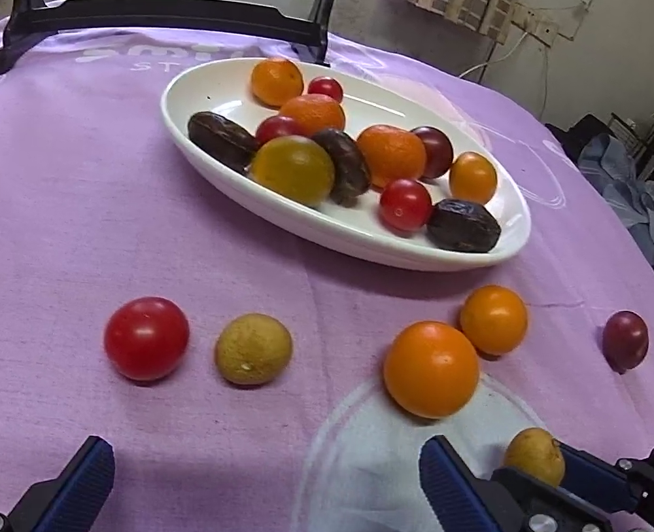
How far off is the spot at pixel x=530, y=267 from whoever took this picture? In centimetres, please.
Approx. 27.6 cm.
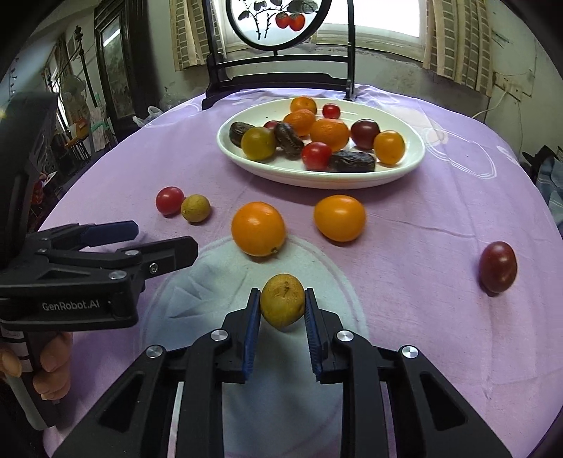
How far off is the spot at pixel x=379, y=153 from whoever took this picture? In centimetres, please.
Approx. 20.3 cm.
